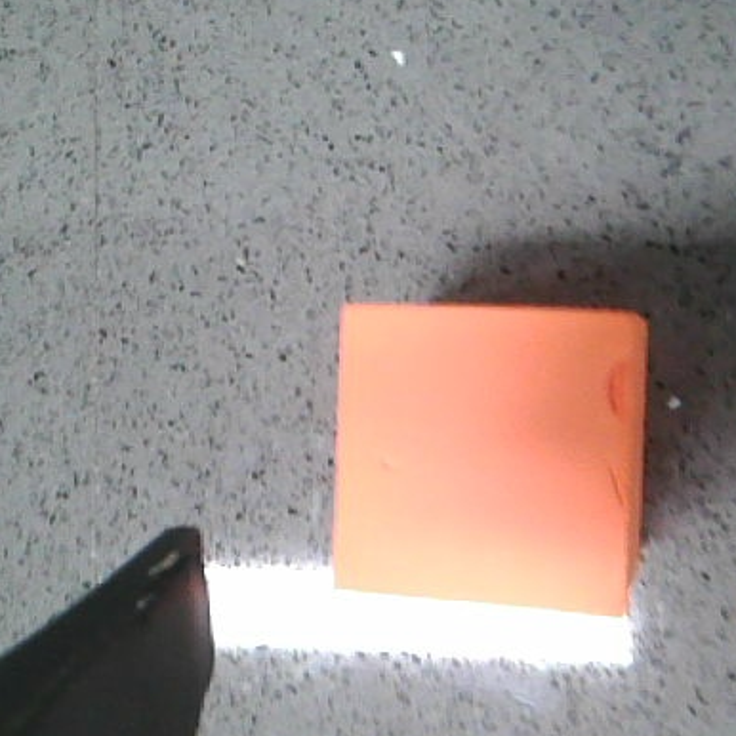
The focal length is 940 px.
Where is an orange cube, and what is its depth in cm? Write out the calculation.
Position in the image: (490, 424)
Edges: (338, 452), (641, 463)
Apparent size = sqrt((641 - 338)**2 + (463 - 452)**2) = 303 px
Actual size ~ 6.2 cm
Distance from the camera = focal length * actual size / apparent size = 940 * 6.2 / 303 = 19.2 cm
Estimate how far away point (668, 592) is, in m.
0.241
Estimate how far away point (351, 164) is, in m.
0.259
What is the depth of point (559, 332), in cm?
18.9
